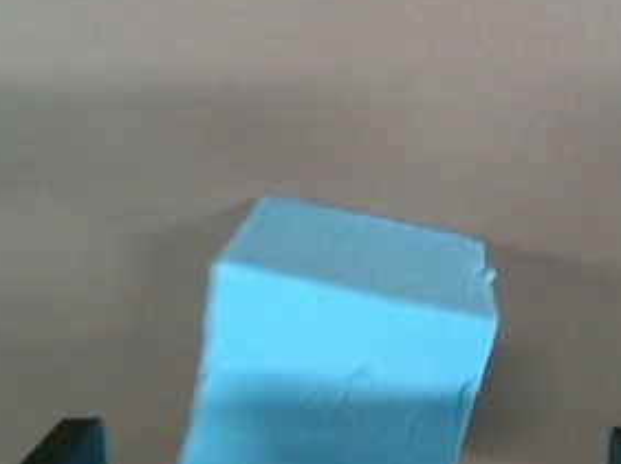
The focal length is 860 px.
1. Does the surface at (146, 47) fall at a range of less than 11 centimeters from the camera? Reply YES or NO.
NO.
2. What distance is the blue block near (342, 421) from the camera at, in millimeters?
177 millimeters.
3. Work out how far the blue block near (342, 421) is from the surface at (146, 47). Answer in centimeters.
10.7 centimeters.
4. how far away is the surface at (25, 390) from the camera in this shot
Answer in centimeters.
25.1 centimeters.
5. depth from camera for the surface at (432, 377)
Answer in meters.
0.173 meters.
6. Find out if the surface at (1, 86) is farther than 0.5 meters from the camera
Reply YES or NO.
NO.
